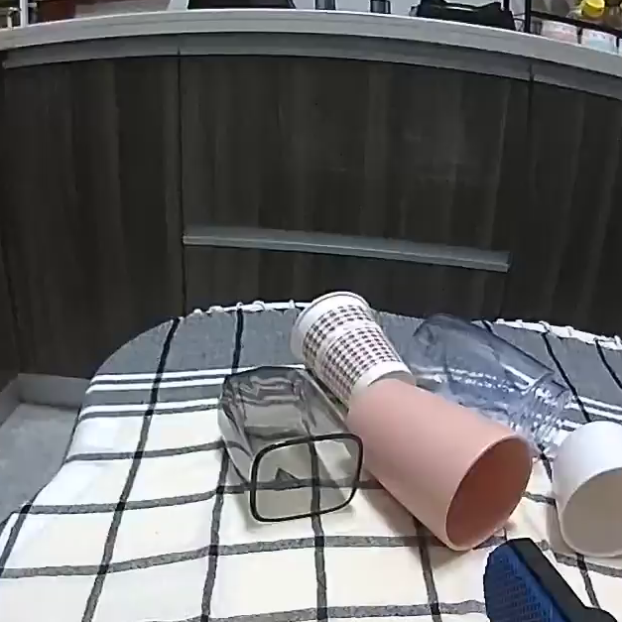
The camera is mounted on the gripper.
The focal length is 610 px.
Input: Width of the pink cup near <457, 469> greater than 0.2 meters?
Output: no
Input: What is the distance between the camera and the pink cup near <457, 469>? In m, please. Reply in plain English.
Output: The pink cup near <457, 469> sits 0.301 meters from the camera.
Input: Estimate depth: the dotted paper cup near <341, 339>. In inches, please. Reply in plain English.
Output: The estimated depth of the dotted paper cup near <341, 339> from the camera is 17.9 inches.
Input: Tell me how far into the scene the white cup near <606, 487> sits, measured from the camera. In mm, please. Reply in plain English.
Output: The camera is separated from the white cup near <606, 487> by 295 millimeters.
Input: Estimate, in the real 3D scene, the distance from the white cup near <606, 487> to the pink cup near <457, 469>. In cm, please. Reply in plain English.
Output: The white cup near <606, 487> and the pink cup near <457, 469> are 9.7 centimeters apart.
